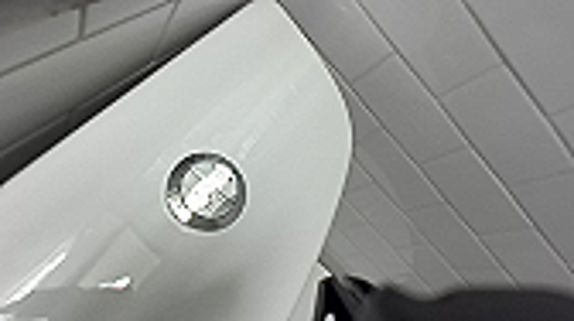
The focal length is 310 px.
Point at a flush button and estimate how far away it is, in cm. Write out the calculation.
Position in the image: (206, 189)
Edge pixels: (165, 192), (244, 192)
Span in pixels = 244 - 165 = 79 px
Actual span ≈ 5.8 cm
Depth = focal length · actual span / span in pixels = 310 · 5.8 / 79 = 22.8 cm
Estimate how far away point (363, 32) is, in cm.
36.4
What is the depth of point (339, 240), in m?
0.671
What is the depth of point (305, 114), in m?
0.310
